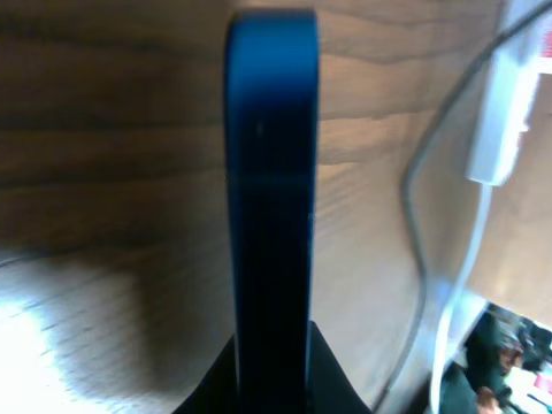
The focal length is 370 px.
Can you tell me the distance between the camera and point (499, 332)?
6.136 feet

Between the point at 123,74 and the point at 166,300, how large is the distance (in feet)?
0.225

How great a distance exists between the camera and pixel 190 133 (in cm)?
10.7

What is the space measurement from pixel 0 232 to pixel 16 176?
0.49 inches

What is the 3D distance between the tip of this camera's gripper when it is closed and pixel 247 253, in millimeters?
48

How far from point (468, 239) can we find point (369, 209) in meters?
0.282

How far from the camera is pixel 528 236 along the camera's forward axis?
0.714 metres

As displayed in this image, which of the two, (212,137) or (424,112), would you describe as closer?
(212,137)

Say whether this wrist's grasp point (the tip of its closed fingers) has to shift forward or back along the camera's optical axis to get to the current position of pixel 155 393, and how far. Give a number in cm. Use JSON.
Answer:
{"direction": "forward", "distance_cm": 3.3}

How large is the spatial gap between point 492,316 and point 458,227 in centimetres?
181.0

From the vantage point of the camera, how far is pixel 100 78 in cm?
8.5

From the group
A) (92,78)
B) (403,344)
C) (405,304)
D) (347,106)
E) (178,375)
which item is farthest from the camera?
(403,344)

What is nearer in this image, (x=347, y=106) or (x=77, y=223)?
(x=77, y=223)

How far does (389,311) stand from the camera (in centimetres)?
29.3

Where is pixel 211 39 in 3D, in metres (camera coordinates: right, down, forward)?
(-0.018, -0.046, 0.103)

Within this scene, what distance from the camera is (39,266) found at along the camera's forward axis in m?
0.087

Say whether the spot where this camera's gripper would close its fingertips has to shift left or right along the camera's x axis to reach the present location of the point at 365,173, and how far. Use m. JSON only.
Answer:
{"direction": "right", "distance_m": 0.046}

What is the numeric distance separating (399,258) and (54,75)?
0.248 metres

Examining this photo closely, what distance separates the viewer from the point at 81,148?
0.283 ft

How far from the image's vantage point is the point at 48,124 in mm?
80

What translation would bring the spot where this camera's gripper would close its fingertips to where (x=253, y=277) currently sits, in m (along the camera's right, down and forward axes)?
(-0.004, -0.023, -0.038)

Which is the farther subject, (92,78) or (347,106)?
(347,106)

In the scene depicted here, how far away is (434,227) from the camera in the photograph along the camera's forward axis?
12.45 inches

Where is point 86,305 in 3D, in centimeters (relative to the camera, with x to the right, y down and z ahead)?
(-5.0, 2.6, 9.9)

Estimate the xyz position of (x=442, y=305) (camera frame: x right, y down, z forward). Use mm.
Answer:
(194, 115, 431)

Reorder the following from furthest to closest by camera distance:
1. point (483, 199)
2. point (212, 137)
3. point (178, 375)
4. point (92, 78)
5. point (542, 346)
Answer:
1. point (542, 346)
2. point (483, 199)
3. point (178, 375)
4. point (212, 137)
5. point (92, 78)

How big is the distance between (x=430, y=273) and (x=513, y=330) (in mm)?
2081
